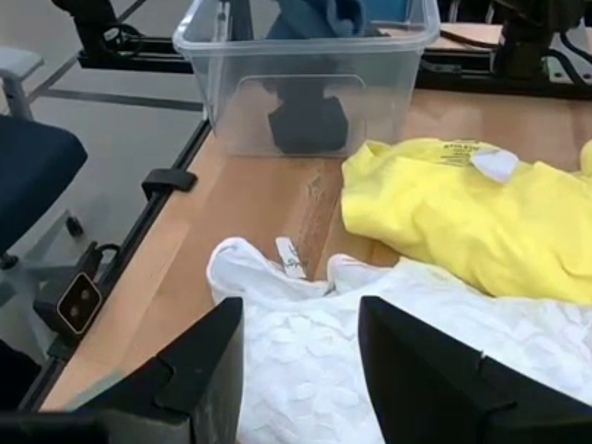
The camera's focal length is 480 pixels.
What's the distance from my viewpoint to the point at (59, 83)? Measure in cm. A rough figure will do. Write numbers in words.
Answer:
Two hundred sixty-six centimetres
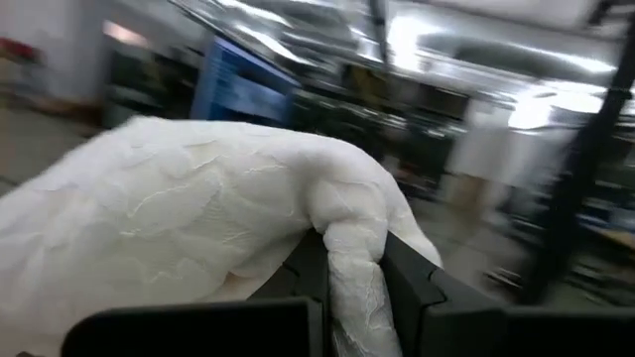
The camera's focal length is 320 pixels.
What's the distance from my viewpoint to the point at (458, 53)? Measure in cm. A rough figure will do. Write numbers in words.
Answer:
Four hundred thirty-three centimetres
